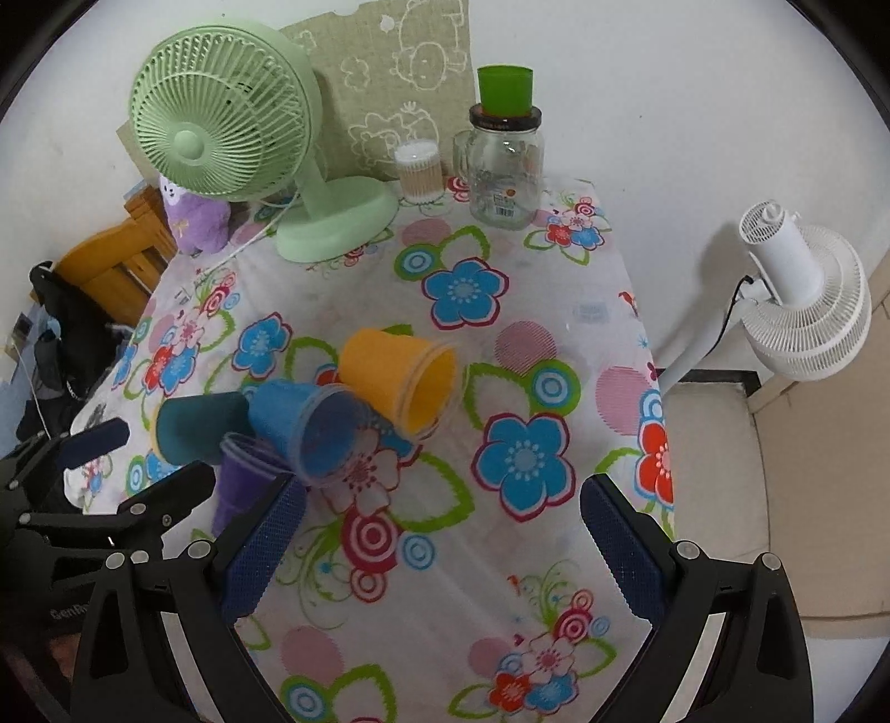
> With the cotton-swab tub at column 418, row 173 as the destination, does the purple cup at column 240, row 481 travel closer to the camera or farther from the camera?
farther
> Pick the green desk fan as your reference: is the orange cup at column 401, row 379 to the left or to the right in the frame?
right
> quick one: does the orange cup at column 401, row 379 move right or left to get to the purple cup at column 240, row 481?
left
